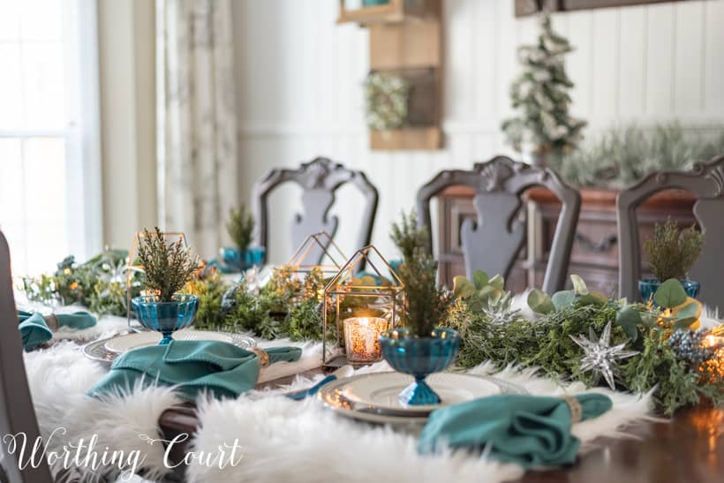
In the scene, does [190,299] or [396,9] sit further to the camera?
[396,9]

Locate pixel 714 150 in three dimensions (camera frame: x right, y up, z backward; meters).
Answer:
(1.24, 0.32, -2.98)

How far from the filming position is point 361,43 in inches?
165

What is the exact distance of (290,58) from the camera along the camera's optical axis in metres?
4.51

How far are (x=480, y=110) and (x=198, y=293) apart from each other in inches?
90.3

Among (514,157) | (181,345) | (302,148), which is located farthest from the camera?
(302,148)

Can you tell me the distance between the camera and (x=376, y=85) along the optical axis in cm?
399

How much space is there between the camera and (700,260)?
6.68 ft

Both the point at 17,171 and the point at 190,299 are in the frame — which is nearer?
the point at 190,299

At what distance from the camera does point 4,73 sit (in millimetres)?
3793

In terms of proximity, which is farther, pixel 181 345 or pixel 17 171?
pixel 17 171

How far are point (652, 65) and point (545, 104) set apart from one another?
18.2 inches

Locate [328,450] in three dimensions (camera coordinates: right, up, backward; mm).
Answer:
(-40, -245, -987)

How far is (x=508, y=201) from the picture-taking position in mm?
2400

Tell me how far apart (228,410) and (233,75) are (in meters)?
3.64

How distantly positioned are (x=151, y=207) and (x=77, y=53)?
2.72 ft

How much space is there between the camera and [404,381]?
1242 millimetres

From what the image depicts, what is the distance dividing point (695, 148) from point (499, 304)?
6.06 ft

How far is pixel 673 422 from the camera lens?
45.2 inches

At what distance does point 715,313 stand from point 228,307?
3.34ft

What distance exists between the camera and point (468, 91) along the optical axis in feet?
12.6

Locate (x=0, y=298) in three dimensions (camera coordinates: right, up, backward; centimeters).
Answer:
(-53, -8, -124)

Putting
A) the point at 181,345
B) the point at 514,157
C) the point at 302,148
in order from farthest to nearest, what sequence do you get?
the point at 302,148 → the point at 514,157 → the point at 181,345
